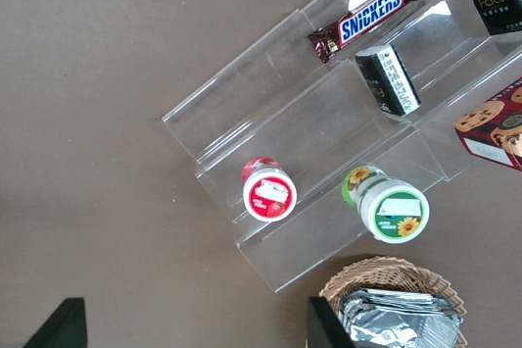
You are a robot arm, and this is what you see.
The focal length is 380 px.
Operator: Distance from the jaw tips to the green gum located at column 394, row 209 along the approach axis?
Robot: The green gum located at column 394, row 209 is 16.9cm ahead.
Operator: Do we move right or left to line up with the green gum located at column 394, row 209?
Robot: For the green gum located at column 394, row 209, it's right.
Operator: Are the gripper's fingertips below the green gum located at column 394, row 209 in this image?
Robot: Yes.
